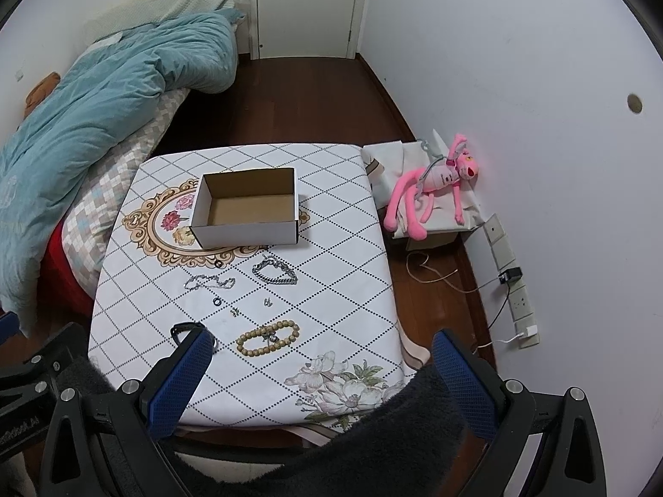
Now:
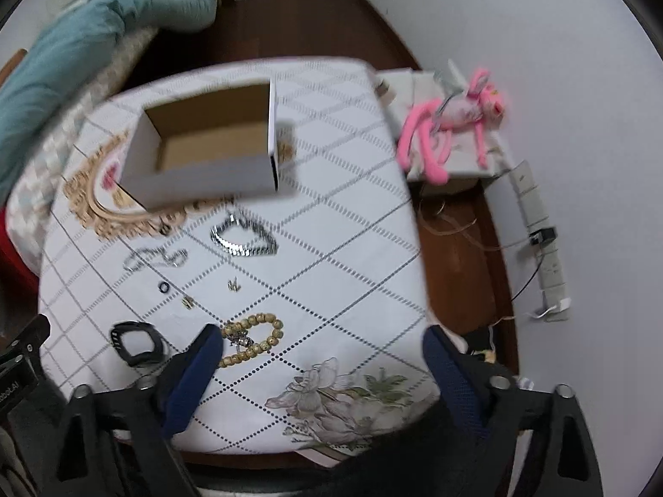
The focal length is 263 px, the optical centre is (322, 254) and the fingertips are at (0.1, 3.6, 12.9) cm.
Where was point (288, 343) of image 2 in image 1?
[302, 340]
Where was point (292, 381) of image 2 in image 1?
[303, 366]
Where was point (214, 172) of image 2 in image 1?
[258, 229]
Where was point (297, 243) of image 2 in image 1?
[310, 277]
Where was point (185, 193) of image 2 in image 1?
[235, 242]
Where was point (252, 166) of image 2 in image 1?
[282, 227]
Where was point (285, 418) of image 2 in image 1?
[297, 392]
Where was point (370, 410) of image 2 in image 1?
[356, 389]
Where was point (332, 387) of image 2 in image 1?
[330, 371]
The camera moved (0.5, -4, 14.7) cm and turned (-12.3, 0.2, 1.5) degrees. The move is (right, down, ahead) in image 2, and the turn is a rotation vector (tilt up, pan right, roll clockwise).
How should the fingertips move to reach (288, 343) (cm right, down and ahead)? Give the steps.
In image 1: (302, 340)
Lens distortion: small
With the camera's turn undone = (302, 340) rotated by (12.3, -0.2, -1.5) degrees = (303, 281)
Shift in y = 281 - 343 = -62 px
Pixels from centre = 281 - 254 = 27 px
Depth = (focal length * move down - pixels from centre * move ahead) / shift = (263 * (-4) - 27 * 14.7) / (-62) = (-1052 - 396.9) / (-62) = -1448.9 / (-62) = 23.4 cm
Right of the camera ~ -3.2 cm
Down from the camera ~ 8.3 cm
From the fingertips = (right, down, depth) - fingertips = (-3.2, 8.3, 23.4) - (0.1, 3.6, 12.9) = (-3.3, 4.7, 10.5) cm
Would closing now pinch that exact spot? no
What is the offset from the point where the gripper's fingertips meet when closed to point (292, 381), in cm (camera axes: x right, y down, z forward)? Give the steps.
In image 1: (303, 366)
Lens distortion: small
With the camera's turn undone = (303, 366) rotated by (12.3, -0.2, -1.5) degrees = (305, 304)
Shift in y = 304 - 381 = -77 px
Pixels from centre = 304 - 254 = 50 px
Depth = (focal length * move down - pixels from centre * move ahead) / shift = (263 * (-4) - 50 * 14.7) / (-77) = (-1052 - 735) / (-77) = -1787 / (-77) = 23.2 cm
Right of the camera ~ -3.0 cm
Down from the camera ~ 12.3 cm
From the fingertips = (right, down, depth) - fingertips = (-3.0, 12.3, 23.2) - (0.1, 3.6, 12.9) = (-3.1, 8.7, 10.3) cm
Would closing now pinch that exact spot? no
